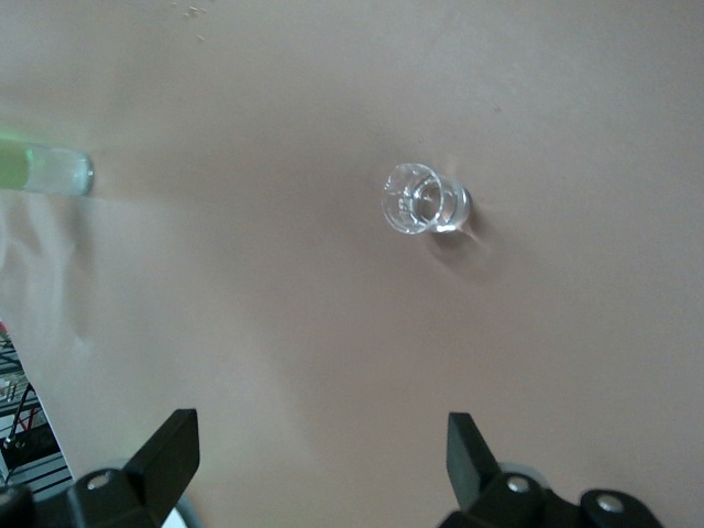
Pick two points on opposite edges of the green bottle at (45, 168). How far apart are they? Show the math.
Physical size ≈ 6.8 cm
Endpoints: (42, 192), (48, 146)
Size in pixels = √((48 − 42)² + (192 − 146)²) = 46 px
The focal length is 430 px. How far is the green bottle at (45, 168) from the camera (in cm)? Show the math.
Distance from the camera = focal length × physical size / size in pixels = 430 × 6.8 / 46 = 63.6 cm
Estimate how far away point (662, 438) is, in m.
0.264
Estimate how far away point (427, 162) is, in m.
0.348
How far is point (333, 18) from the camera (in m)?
0.396
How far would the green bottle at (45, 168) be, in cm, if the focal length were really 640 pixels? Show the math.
Distance from the camera = focal length × physical size / size in pixels = 640 × 6.8 / 46 = 94.6 cm
